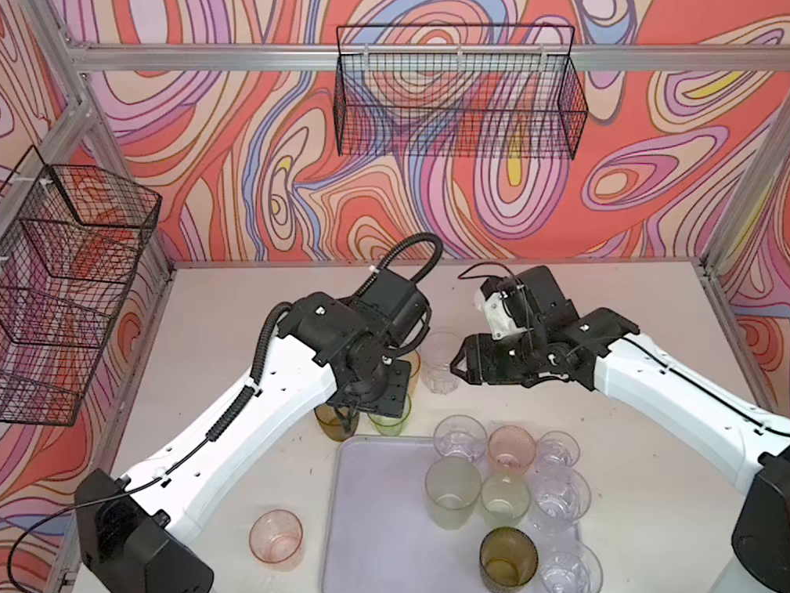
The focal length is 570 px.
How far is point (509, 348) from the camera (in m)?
0.732
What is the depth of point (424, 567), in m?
0.828
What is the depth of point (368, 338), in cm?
52.1
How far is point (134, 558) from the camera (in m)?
0.405
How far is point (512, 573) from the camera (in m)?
0.833
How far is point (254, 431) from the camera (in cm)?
46.6
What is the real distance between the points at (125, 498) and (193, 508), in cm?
4.9
